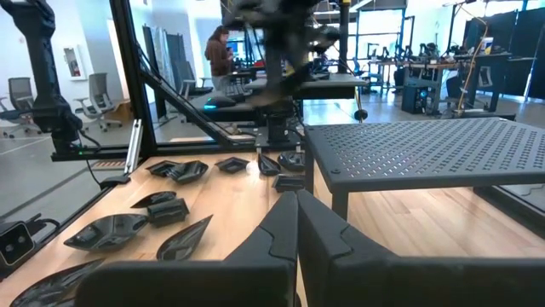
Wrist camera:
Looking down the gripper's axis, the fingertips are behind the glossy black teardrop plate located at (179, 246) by 0.21 m.
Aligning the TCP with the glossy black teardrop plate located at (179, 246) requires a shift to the left.
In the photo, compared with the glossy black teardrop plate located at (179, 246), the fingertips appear higher.
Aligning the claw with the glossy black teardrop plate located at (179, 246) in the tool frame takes 0.13 m left and 0.19 m down.
